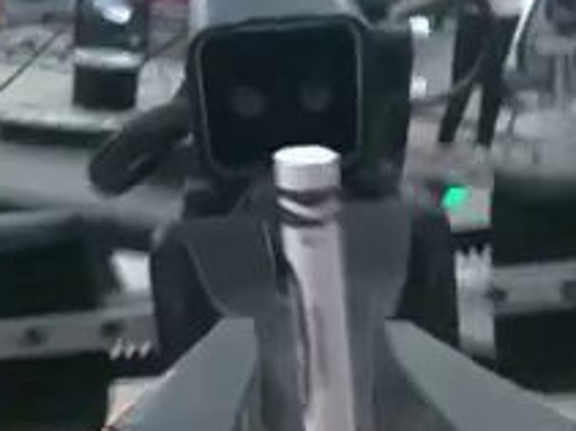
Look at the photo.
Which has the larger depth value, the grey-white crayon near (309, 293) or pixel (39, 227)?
Pixel (39, 227)
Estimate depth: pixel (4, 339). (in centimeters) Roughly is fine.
About 23 centimetres
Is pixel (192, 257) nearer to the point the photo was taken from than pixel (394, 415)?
No
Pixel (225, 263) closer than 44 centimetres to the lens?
Yes
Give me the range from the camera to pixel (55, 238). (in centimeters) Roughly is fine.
About 23 centimetres
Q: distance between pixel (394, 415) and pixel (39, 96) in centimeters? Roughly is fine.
About 132 centimetres
